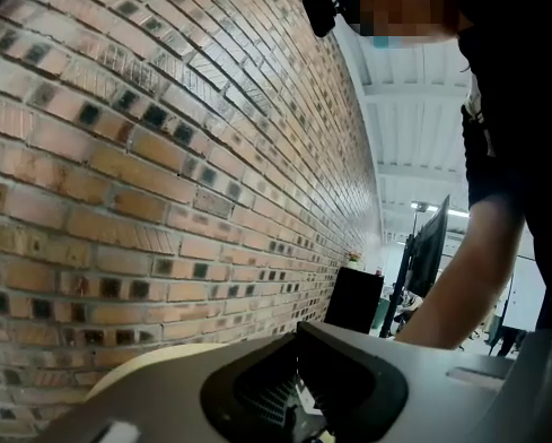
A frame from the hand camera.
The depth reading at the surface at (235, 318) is 56.7 centimeters.
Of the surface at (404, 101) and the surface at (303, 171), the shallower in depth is the surface at (303, 171).
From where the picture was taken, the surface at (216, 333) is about 50.1 centimeters away.
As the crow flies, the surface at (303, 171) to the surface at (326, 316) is 147.0 centimeters.
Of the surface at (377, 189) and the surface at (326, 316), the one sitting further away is the surface at (377, 189).
